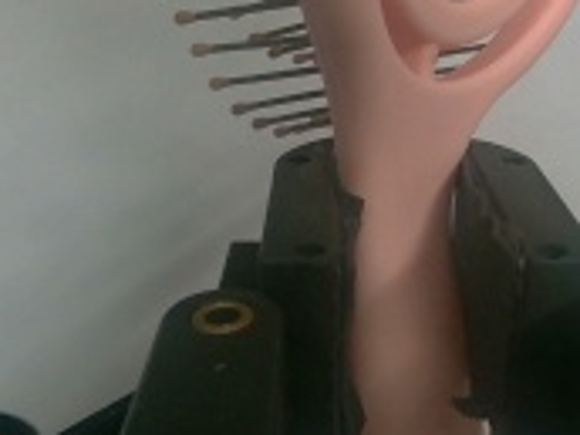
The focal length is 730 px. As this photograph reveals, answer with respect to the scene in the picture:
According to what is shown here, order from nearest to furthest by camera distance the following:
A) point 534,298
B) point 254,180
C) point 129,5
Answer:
point 534,298
point 254,180
point 129,5

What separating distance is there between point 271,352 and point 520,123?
153 millimetres

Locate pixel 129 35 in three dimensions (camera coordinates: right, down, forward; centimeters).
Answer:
(-4.4, -5.0, 20.2)

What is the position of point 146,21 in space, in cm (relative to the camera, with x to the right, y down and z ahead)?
(-4.0, -5.5, 20.5)

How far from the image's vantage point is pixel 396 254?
0.293ft

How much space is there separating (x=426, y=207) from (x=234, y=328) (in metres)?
0.031

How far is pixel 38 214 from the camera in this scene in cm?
17.7

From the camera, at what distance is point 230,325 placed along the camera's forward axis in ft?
0.230

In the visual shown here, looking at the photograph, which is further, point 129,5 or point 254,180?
point 129,5

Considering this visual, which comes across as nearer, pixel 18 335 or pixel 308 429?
pixel 308 429

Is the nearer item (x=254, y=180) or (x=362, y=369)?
(x=362, y=369)

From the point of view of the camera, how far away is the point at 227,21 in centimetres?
20.7

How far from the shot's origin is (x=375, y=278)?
90mm

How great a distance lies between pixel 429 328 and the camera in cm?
8.7

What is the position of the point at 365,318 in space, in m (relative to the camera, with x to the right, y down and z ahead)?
(0.009, 0.012, 0.090)

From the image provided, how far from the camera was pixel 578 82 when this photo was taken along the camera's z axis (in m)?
0.206

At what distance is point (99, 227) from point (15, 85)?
0.157ft

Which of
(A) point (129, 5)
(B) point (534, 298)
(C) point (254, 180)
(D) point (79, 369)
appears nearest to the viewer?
(B) point (534, 298)

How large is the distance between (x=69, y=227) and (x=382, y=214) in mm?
109

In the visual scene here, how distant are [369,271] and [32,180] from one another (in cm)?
11.7

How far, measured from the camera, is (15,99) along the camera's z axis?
0.191m

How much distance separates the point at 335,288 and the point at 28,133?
13.6cm

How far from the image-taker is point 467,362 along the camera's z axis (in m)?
0.087
